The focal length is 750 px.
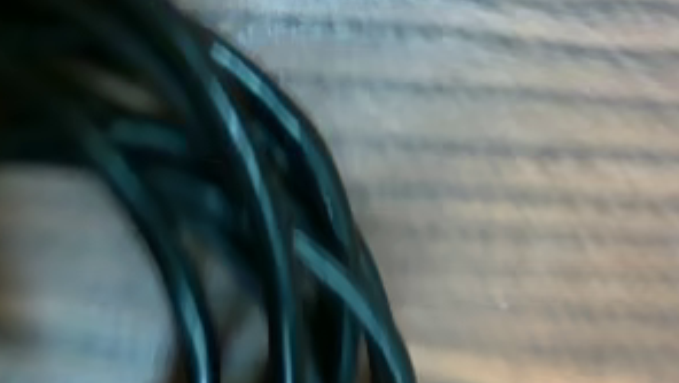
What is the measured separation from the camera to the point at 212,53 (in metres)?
0.10

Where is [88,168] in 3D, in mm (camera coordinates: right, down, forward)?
(-35, -3, 100)

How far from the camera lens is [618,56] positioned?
117mm

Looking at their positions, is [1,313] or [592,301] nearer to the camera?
[1,313]

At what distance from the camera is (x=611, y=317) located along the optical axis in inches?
5.24

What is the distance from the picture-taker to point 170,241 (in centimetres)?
10.4

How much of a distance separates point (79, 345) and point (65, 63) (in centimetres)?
4.2

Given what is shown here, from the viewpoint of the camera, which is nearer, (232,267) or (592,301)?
(232,267)

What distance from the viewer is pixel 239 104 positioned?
10.1 cm

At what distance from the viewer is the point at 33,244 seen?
101 mm

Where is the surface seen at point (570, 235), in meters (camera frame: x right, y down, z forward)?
(0.036, 0.007, 0.125)

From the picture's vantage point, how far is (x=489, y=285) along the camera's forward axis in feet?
0.41

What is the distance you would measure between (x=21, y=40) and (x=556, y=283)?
0.09 metres

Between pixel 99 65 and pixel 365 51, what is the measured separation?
0.04 metres

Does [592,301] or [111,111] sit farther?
[592,301]

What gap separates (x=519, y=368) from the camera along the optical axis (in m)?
0.13

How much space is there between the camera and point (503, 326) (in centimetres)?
12.8

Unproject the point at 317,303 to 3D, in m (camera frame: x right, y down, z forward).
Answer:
(-0.004, 0.017, 0.115)

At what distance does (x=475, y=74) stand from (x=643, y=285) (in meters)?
0.05

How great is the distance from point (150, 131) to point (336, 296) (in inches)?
1.45
